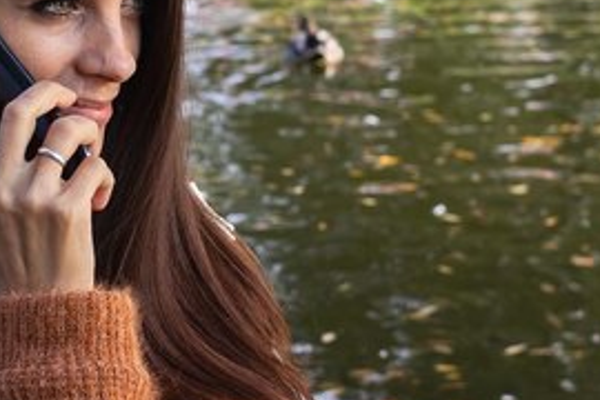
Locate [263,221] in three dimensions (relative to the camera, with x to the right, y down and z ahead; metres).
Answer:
(-0.16, 0.09, 9.20)

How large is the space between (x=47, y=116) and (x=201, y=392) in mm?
424

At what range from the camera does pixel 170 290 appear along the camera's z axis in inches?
108

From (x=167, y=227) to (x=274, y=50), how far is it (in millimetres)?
10343

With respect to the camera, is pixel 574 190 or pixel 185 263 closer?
pixel 185 263

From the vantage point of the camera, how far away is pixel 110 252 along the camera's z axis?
2.74 m

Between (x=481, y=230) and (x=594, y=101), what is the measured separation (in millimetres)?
2755

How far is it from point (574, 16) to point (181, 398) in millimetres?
11775

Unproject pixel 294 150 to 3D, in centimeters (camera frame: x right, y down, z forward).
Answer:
(-3, -25, 1058)

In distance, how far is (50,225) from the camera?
7.78 feet

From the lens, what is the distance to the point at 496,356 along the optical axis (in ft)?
24.6

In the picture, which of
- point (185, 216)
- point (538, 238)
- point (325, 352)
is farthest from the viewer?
point (538, 238)

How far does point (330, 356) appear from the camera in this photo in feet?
24.6

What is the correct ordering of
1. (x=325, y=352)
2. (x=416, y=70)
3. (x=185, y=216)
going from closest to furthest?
1. (x=185, y=216)
2. (x=325, y=352)
3. (x=416, y=70)

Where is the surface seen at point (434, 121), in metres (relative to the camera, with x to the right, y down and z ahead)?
(0.71, -0.42, 11.17)

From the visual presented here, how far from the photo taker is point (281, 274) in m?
8.48

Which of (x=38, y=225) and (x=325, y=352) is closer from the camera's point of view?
(x=38, y=225)

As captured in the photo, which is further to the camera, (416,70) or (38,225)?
(416,70)

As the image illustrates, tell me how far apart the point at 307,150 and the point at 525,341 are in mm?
3115

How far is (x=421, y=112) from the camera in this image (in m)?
11.4

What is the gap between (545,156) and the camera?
10270mm

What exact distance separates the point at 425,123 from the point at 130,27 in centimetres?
849

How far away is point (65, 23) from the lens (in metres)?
2.58
